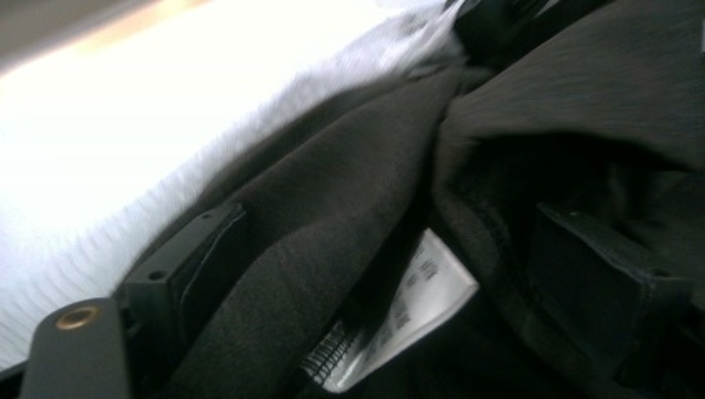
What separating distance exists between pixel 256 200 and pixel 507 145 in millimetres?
84

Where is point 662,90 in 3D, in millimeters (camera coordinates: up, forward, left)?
(28, 93, -80)

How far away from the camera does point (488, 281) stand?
0.097 meters

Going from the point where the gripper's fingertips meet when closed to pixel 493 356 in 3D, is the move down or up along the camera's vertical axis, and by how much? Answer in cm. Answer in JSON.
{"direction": "down", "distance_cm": 3.5}

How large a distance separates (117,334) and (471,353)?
8.2 centimetres

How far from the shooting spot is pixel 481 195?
4.43 inches

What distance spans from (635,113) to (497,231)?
0.046 meters

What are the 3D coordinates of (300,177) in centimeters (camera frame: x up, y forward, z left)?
(0.8, 12.6, 1.8)

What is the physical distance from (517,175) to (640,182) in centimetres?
4.4

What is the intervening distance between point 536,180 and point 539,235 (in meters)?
0.027

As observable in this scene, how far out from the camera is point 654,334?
2.56 inches

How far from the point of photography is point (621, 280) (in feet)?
0.227

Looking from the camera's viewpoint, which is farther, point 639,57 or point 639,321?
point 639,57

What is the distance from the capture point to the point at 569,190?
0.379 feet

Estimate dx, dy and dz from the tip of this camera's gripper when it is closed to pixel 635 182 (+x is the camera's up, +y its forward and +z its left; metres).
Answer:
(0.013, 0.006, -0.085)

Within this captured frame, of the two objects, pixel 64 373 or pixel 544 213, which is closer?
pixel 64 373

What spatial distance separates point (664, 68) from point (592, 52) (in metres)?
0.018

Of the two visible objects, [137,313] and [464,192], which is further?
[464,192]

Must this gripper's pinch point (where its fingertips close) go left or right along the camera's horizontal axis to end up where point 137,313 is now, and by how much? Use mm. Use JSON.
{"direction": "left", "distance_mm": 51}

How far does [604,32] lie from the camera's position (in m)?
0.105

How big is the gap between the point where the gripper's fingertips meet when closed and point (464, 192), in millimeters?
28

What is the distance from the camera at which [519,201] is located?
11.2 centimetres

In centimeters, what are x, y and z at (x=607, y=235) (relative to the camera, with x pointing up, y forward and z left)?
(-0.8, 8.0, -5.7)

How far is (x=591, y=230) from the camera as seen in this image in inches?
3.24

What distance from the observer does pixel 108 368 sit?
54 millimetres
